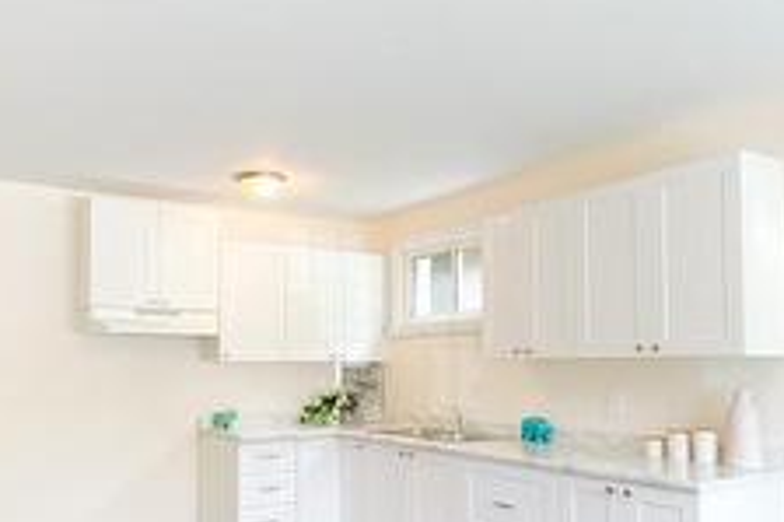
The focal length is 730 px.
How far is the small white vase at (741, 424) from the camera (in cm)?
303.1
